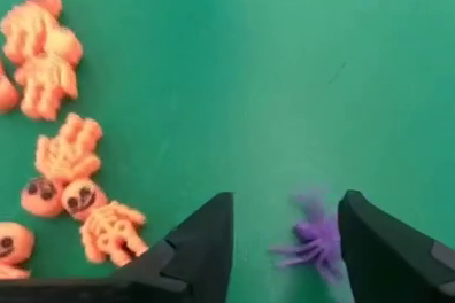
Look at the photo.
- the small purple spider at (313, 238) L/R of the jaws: Right.
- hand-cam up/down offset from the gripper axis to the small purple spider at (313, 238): Down: 0.021m.
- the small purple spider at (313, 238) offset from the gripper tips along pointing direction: 0.015m.
